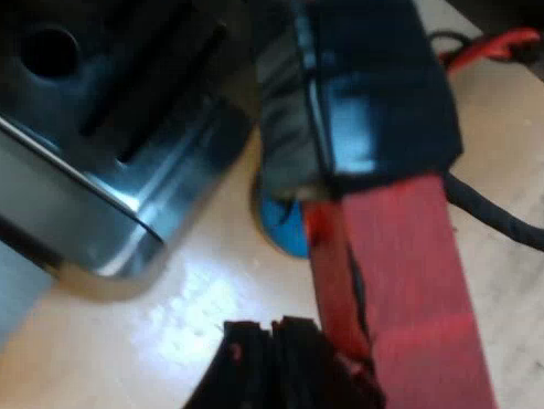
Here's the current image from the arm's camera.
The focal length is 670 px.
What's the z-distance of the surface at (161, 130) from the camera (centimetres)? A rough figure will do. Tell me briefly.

The estimated depth of the surface at (161, 130) from the camera is 23 centimetres.

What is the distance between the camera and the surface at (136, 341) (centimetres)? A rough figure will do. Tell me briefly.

From where the picture was taken, the surface at (136, 341) is about 27 centimetres away.

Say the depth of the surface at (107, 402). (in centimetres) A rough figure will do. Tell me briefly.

From the viewpoint of this photo, the surface at (107, 402) is 26 centimetres away.

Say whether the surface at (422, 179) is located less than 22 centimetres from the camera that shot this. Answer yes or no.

Yes

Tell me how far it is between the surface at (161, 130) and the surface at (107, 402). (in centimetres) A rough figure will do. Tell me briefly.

The Euclidean distance from the surface at (161, 130) to the surface at (107, 402) measures 11 centimetres.

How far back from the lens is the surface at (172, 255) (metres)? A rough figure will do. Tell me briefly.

The surface at (172, 255) lies at roughly 0.28 metres from the camera.

